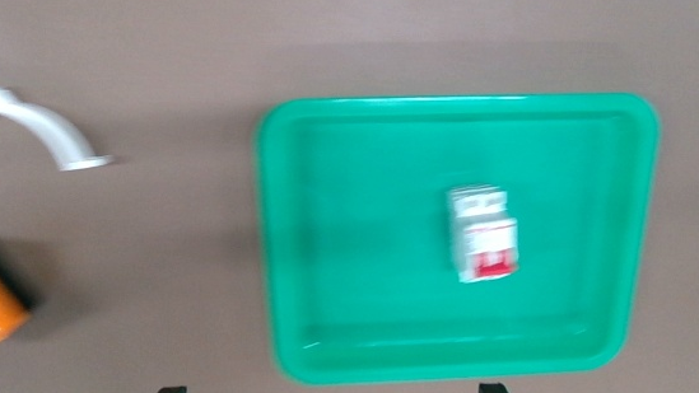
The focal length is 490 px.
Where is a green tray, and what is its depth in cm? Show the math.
Location: (372, 307)
Opposite edges: (263, 242), (641, 234)
Size in pixels = √((641 - 263)² + (242 - 234)²) = 378 px
True size ≈ 33.4 cm
Distance from the camera = focal length · true size / size in pixels = 490 · 33.4 / 378 = 43.3 cm
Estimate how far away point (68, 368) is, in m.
0.47
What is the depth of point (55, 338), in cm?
46.5
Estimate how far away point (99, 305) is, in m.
0.46
